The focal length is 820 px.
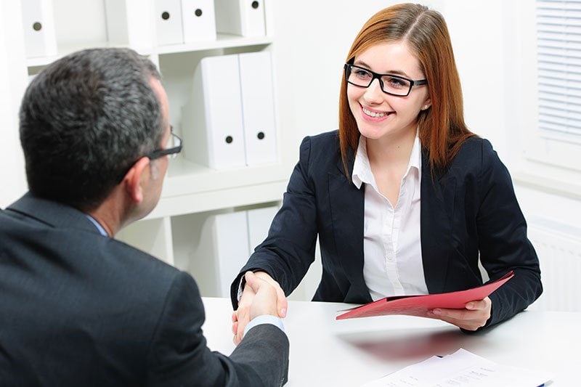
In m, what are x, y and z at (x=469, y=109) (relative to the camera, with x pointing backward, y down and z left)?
(-3.16, -0.32, -0.69)

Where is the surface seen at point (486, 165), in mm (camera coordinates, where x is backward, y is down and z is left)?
(-2025, -68, -485)

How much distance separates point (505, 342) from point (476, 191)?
44cm

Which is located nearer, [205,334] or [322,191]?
[205,334]

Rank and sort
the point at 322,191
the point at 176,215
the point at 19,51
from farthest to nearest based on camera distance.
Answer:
the point at 176,215
the point at 19,51
the point at 322,191

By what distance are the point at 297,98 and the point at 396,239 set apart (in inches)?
58.0

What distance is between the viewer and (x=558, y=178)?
2.94 m

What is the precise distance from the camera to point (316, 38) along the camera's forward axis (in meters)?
3.41

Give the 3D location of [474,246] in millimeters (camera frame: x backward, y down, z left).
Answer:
(-2088, 135, -469)

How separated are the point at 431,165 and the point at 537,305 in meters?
1.16

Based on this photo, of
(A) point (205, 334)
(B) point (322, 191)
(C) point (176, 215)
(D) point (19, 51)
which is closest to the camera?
(A) point (205, 334)

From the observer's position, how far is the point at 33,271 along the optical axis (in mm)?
1137

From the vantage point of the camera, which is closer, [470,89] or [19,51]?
[19,51]

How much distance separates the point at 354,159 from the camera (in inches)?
84.9

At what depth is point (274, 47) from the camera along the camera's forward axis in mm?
2918

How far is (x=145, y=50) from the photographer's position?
277 centimetres

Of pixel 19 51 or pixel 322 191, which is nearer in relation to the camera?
pixel 322 191

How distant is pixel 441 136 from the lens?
206cm

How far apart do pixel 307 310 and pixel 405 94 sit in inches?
22.7

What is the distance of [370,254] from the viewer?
213cm

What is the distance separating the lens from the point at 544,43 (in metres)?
2.93

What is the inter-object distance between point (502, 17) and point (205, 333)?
1.83m

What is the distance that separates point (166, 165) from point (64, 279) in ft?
0.80
